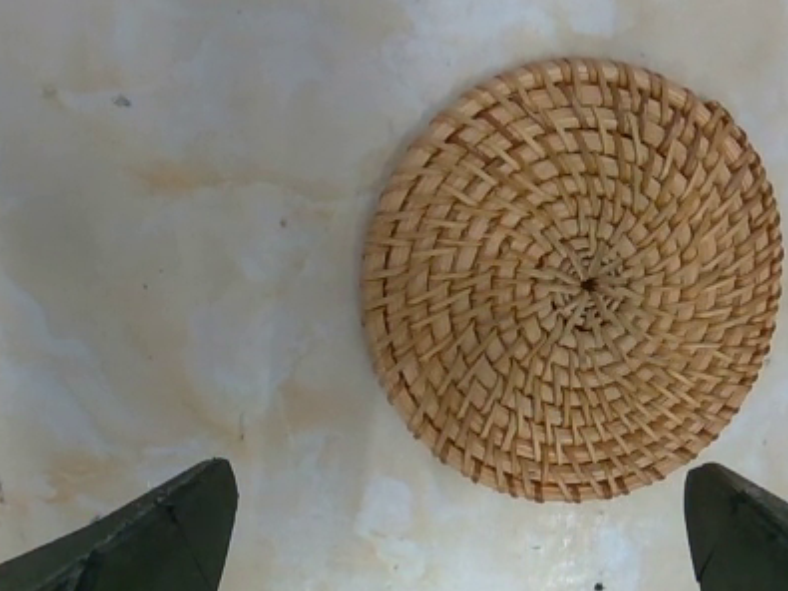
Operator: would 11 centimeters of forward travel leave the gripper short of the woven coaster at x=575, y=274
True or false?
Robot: False
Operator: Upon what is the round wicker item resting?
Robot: It is resting on a pale, marbled surface with beige and grey tones.
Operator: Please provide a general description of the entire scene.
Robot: The photo shows a round, tan mat woven in a spiral pattern, lying on a pale surface with a mottled, marble-like appearance. Two dark gripper fingers extend into view from the lower corners. A few small dark specks are scattered over the surface.
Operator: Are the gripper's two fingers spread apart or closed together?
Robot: The two gripper fingers are spread apart.
